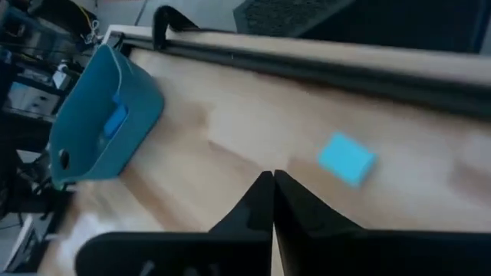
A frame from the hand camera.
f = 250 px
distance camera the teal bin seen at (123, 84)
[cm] Approx. 32.6cm
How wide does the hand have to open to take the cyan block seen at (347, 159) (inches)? Approx. 1.6in
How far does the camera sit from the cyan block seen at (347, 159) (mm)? Approx. 210mm
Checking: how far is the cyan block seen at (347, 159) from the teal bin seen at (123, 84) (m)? Approx. 0.288m
